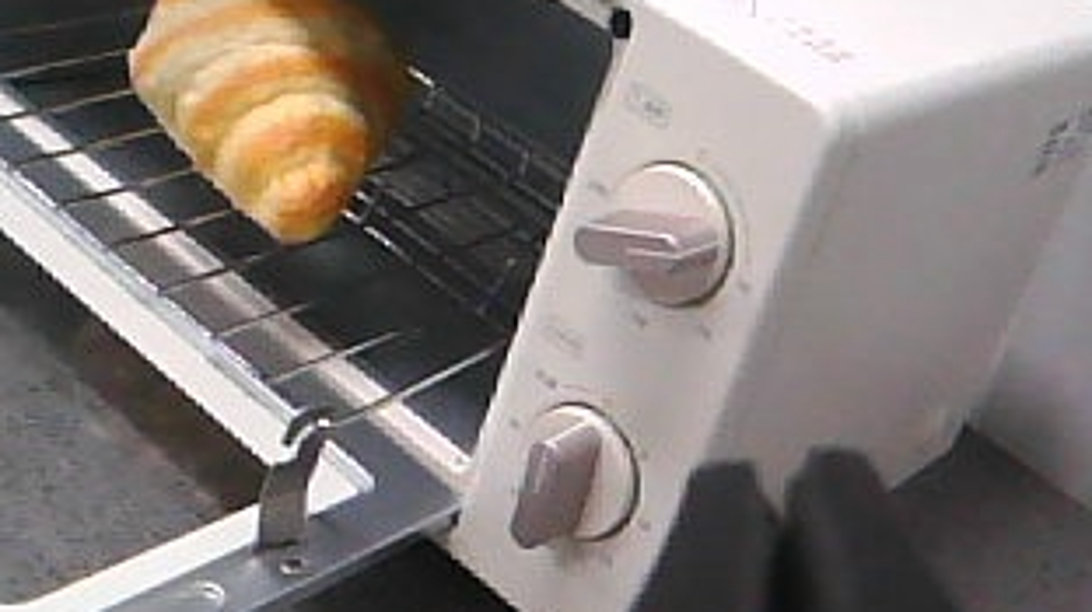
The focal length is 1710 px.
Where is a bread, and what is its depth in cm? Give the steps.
Position in the image: (267, 71)
Opposite edges: (152, 18), (374, 158)
Size in pixels = √((374 - 152)² + (158 - 18)²) = 262 px
Real size ≈ 8.4 cm
Depth = focal length × real size / size in pixels = 1710 × 8.4 / 262 = 54.8 cm
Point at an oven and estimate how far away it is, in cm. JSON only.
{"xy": [719, 183], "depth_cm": 42.3}
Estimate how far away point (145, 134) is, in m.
0.61
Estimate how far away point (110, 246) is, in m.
0.54
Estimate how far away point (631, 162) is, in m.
0.43
